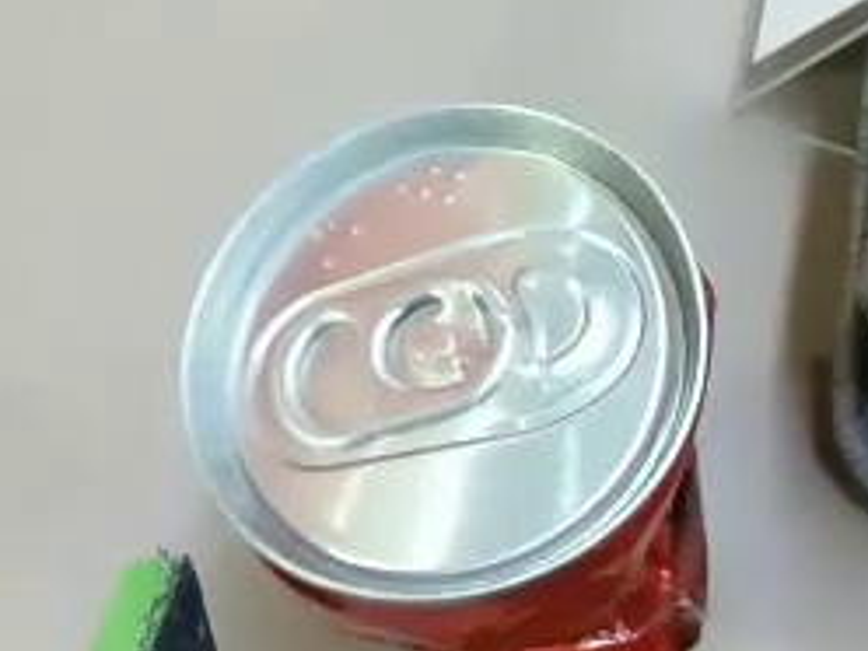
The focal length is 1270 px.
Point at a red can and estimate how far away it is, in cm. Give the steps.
Position in the image: (449, 330)
Endpoints: (183, 394), (701, 401)
Apparent size = sqrt((701 - 183)^2 + (401 - 394)^2) = 518 px
Physical size ≈ 5.0 cm
Distance = focal length * physical size / apparent size = 1270 * 5.0 / 518 = 12.3 cm
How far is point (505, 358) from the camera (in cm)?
11.7
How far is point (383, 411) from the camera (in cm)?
11.7
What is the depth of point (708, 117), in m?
0.264
